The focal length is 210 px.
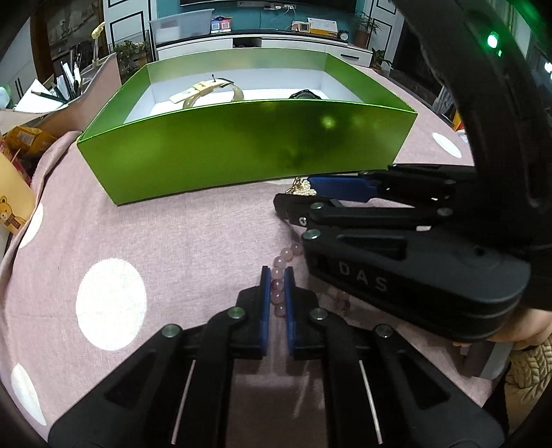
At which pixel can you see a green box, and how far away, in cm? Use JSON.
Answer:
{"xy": [241, 145], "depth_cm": 13.8}

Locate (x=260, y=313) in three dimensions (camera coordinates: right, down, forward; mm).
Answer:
(-6, 38, 79)

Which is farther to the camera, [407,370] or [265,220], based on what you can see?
[265,220]

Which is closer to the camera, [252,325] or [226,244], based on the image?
[252,325]

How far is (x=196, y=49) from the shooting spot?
1.149m

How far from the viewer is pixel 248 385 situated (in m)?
0.090

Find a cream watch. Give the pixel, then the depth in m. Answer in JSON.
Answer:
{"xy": [207, 91], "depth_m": 0.162}

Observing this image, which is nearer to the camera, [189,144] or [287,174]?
[189,144]

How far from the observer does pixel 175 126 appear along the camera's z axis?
11.1cm

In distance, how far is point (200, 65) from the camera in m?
0.226

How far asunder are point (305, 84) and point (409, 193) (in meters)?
0.272

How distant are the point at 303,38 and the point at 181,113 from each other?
1930 mm

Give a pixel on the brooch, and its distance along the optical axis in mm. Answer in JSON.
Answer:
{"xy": [301, 186], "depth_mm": 157}

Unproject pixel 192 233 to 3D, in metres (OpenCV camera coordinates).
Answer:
(-0.059, 0.011, 0.143)

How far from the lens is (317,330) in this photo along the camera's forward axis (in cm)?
7.0

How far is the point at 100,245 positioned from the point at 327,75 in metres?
0.359

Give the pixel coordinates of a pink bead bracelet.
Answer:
(279, 286)

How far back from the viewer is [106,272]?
4.58 inches

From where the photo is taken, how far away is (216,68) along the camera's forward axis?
0.237 metres

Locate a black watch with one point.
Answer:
(305,95)

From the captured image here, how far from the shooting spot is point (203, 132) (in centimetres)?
12.1

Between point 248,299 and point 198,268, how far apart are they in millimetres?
56
